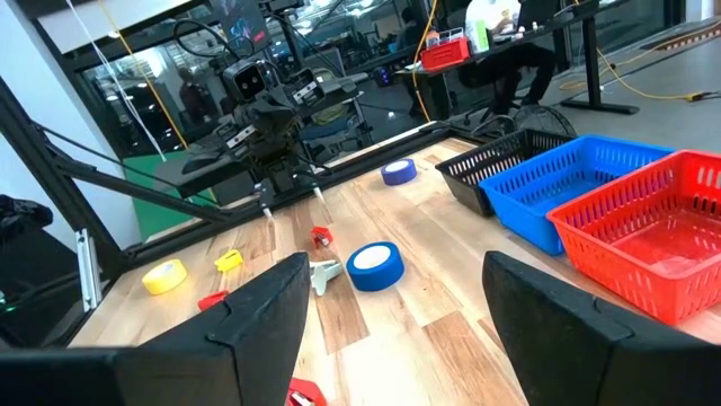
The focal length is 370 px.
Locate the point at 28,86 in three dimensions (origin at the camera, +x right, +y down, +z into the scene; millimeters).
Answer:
(-2130, -750, 2271)

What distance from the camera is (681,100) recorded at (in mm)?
2612

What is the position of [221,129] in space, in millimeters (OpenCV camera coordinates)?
(-209, -110, 522)

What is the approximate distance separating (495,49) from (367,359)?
251.7 cm

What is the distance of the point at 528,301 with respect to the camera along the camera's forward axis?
8.1 cm

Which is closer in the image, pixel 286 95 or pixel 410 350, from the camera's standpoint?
pixel 410 350

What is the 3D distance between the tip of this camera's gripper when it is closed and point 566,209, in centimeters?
25.6

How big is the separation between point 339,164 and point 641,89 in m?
3.375

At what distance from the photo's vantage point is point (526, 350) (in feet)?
0.272

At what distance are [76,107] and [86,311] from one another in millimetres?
2632

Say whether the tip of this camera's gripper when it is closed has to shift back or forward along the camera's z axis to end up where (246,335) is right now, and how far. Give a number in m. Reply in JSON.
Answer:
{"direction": "back", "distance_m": 0.046}

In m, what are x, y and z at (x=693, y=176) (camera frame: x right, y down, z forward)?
(0.290, -0.026, 0.320)

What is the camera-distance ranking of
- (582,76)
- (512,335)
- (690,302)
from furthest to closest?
(582,76)
(690,302)
(512,335)

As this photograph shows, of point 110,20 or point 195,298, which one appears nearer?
point 195,298

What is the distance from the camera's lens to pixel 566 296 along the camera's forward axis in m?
0.075

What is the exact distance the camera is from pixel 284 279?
0.281 ft

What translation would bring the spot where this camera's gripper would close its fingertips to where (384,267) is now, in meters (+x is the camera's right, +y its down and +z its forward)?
(0.009, 0.048, 0.279)

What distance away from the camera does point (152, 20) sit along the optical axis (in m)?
2.563

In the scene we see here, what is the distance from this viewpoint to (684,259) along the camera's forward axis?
0.291m

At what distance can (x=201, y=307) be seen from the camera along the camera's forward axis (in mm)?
464

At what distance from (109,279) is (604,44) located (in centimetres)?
505.3

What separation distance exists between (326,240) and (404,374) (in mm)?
270

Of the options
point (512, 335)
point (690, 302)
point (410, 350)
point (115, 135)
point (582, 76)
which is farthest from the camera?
point (582, 76)

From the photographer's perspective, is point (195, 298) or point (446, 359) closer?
point (446, 359)

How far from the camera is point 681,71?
309.5 centimetres

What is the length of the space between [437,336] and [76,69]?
3.276 m

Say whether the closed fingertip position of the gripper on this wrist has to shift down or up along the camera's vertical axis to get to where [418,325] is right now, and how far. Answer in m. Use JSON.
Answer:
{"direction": "down", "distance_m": 0.091}
